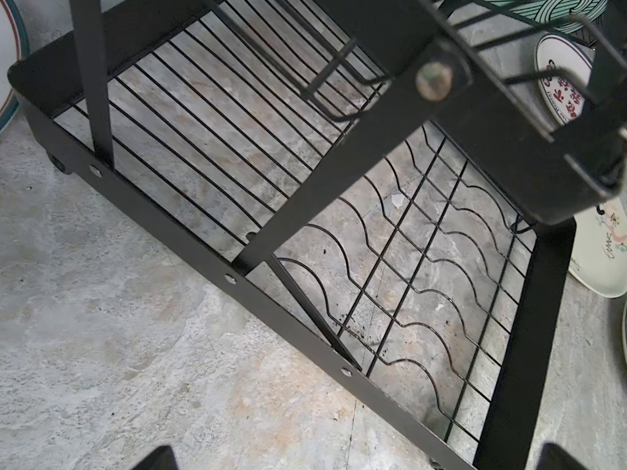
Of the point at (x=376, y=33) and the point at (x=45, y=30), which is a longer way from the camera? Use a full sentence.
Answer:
Depth comparison of the point at (x=376, y=33) and the point at (x=45, y=30): the farther is the point at (x=45, y=30).
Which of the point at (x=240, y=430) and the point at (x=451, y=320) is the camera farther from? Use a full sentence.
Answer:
Out of the point at (x=240, y=430) and the point at (x=451, y=320), the one further from the camera is the point at (x=451, y=320).
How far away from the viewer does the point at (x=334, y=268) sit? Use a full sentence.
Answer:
In camera coordinates, the point at (x=334, y=268) has a depth of 328 mm.
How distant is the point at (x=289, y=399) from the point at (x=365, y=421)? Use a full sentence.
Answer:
Between the point at (x=365, y=421) and the point at (x=289, y=399), the distance is 69 mm.
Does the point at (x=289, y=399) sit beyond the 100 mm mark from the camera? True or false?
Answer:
true
